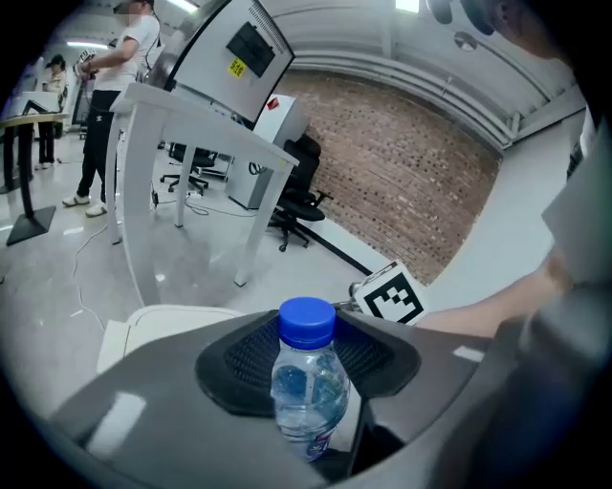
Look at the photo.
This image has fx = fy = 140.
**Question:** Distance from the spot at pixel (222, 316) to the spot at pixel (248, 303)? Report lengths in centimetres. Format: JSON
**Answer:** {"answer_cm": 52.5}

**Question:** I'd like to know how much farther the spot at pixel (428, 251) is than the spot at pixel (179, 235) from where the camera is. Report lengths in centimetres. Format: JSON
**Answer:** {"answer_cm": 64.8}

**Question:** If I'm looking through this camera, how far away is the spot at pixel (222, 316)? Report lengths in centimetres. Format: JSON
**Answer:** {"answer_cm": 27.4}

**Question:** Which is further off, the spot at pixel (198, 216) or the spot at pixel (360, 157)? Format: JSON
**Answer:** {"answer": "spot at pixel (360, 157)"}

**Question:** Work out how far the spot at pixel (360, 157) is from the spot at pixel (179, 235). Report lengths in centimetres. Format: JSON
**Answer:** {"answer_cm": 211.9}

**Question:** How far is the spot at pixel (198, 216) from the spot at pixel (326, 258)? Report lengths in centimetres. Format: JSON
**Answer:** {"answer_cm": 147.2}

